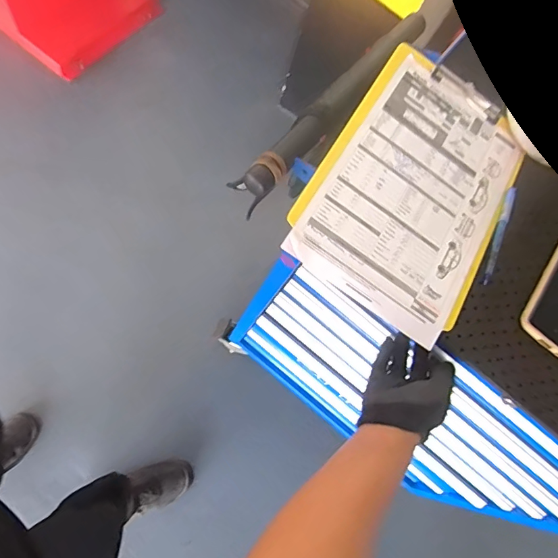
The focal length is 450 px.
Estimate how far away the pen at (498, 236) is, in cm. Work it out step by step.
Opposite edges: (513, 186), (483, 285)
Actual size parallel to the image plane ≈ 13.5 cm
Size in the image = √((513 − 483)² + (285 − 186)²) = 103 px
Depth = focal length × actual size ÷ size in the image = 450 × 13.5 ÷ 103 = 59.0 cm
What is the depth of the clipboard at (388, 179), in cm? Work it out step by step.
Opposite edges: (476, 106), (352, 297)
Actual size parallel to the image plane ≈ 29.0 cm
Size in the image = √((476 − 352)² + (297 − 106)²) = 228 px
Depth = focal length × actual size ÷ size in the image = 450 × 29.0 ÷ 228 = 57.2 cm
